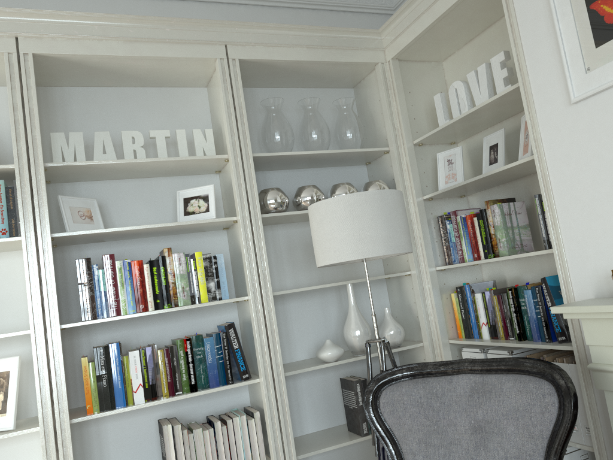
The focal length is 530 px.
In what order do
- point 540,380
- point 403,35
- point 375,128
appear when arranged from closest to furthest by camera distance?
point 540,380
point 403,35
point 375,128

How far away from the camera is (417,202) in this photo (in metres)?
3.01

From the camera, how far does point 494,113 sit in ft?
8.80

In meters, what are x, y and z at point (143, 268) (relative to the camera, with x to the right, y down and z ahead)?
(-0.78, 0.18, 2.54)

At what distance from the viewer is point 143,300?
8.24ft

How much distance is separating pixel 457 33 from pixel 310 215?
1427 millimetres

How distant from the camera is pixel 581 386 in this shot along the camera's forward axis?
211 cm

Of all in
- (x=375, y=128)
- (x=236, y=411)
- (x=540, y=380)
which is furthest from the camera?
(x=375, y=128)

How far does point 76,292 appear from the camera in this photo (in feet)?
8.78

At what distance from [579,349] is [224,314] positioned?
1.75 m

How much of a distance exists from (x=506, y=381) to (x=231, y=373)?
4.24ft

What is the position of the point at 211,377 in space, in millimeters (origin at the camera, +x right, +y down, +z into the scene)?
(-459, 710, 2555)

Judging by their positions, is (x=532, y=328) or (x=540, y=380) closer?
(x=540, y=380)

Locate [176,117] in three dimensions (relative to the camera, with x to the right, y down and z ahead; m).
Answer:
(-0.74, -0.64, 3.01)

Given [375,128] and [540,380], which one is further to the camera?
[375,128]

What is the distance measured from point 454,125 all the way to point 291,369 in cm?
154

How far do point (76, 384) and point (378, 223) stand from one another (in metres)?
1.69

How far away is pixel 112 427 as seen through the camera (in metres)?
2.64

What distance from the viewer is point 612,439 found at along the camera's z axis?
6.58 feet

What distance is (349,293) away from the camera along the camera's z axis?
2923mm

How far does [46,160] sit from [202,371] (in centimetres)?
134

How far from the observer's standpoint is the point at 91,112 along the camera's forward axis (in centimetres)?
285

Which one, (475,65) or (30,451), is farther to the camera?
(475,65)
